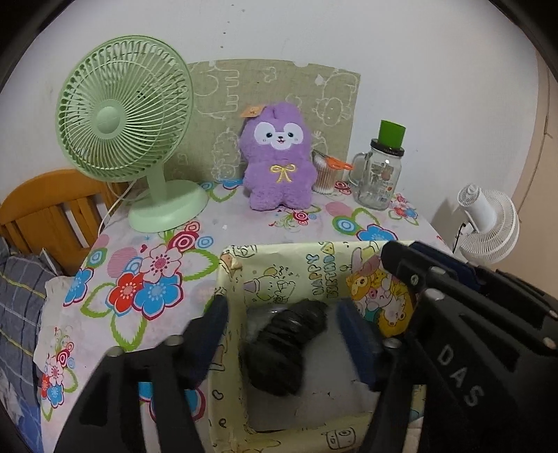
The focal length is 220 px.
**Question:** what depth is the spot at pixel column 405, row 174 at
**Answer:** 21.1 inches.

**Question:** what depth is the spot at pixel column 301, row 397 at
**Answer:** 6.3 inches.

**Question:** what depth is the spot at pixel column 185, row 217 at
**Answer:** 13.9 inches.

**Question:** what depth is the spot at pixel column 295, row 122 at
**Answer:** 14.5 inches.

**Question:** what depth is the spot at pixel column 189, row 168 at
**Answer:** 17.7 inches.

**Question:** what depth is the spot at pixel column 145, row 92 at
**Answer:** 6.4 inches.

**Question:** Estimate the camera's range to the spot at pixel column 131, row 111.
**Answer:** 6.6 inches.

